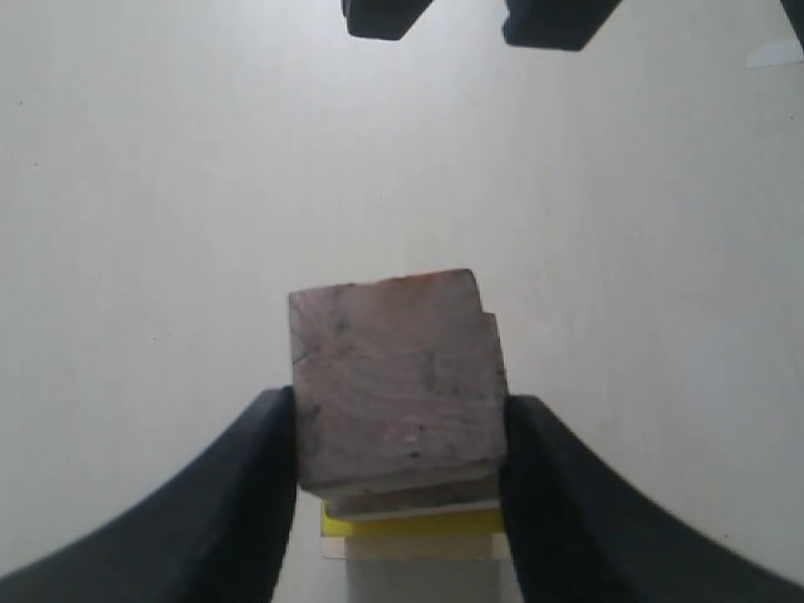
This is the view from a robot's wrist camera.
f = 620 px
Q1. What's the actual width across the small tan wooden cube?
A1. 0.039 metres

